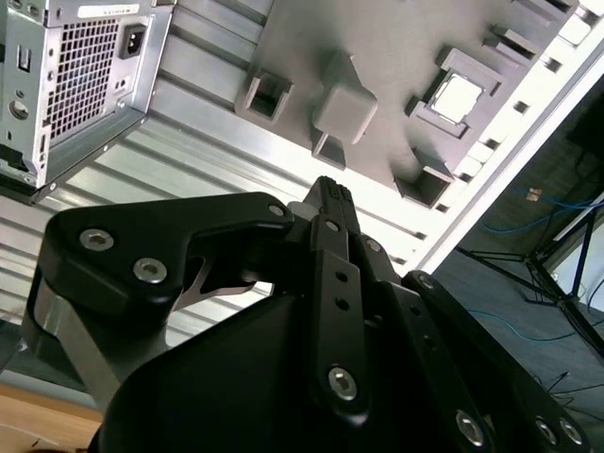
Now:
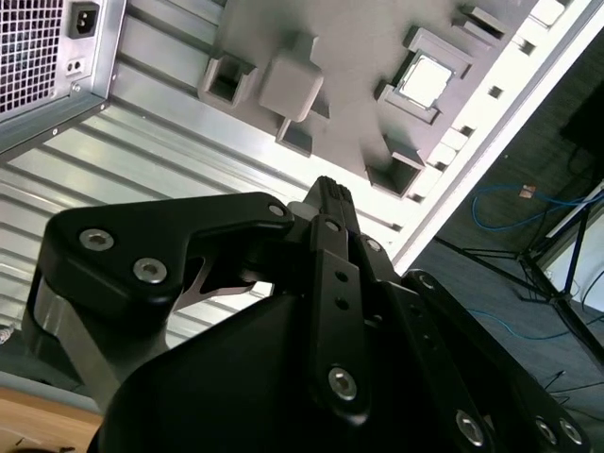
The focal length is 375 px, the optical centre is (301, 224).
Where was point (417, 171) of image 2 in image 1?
[447, 183]
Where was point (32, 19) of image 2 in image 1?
[94, 44]
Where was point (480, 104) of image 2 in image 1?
[506, 119]
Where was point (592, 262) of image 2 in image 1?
[598, 265]
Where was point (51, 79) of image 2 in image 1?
[102, 98]
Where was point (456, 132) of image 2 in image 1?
[482, 145]
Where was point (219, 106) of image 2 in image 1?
[258, 121]
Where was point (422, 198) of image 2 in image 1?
[446, 208]
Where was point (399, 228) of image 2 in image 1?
[423, 237]
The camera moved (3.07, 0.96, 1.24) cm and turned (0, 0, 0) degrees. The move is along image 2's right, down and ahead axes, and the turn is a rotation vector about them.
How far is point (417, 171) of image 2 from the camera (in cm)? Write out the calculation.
In image 1: (447, 183)
Lens distortion: small
With the camera's turn undone = (447, 183) rotated by (0, 0, 0) degrees = (447, 183)
Parallax in x = 447 - 417 = 30 px
Pixels from centre = 447 - 301 = 146 px
Depth = (focal length * move right - pixels from centre * move ahead) / parallax = (375 * 3.07 - 146 * 1.24) / 30 = (1151.25 - 181.04) / 30 = 970.21 / 30 = 32.3 cm
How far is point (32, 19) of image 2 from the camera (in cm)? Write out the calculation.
In image 1: (94, 44)
Lens distortion: small
With the camera's turn undone = (94, 44) rotated by (0, 0, 0) degrees = (94, 44)
Parallax in x = 94 - 32 = 62 px
Pixels from centre = 94 - 301 = -207 px
Depth = (focal length * move right - pixels from centre * move ahead) / parallax = (375 * 3.07 - (-207) * 1.24) / 62 = (1151.25 - (-256.68)) / 62 = 1407.93 / 62 = 22.7 cm
